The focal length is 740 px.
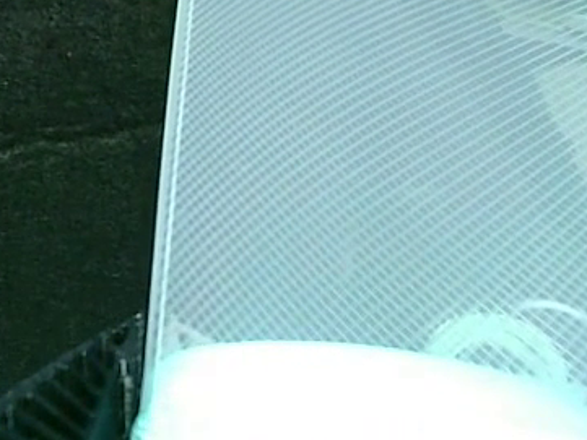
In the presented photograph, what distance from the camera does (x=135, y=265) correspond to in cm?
24.0

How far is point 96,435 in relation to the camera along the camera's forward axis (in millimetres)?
104

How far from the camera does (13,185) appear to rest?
227mm

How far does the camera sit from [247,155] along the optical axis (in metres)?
0.189

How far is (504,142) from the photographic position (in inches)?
8.24

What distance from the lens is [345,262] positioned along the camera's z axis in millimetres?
184

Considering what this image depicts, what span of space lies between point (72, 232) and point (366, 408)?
155mm

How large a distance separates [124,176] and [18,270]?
4.8cm

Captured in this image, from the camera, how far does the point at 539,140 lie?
211 millimetres

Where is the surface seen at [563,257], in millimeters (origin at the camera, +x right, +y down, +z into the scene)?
(67, 9, 196)

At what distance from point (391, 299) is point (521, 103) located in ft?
0.238

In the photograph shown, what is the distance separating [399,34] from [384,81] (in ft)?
0.050

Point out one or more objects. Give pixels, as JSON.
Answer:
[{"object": "pale green mesh pouch", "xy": [412, 138]}]

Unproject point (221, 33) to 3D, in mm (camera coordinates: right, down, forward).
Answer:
(-20, -51, 202)

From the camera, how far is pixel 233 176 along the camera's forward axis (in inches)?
7.27
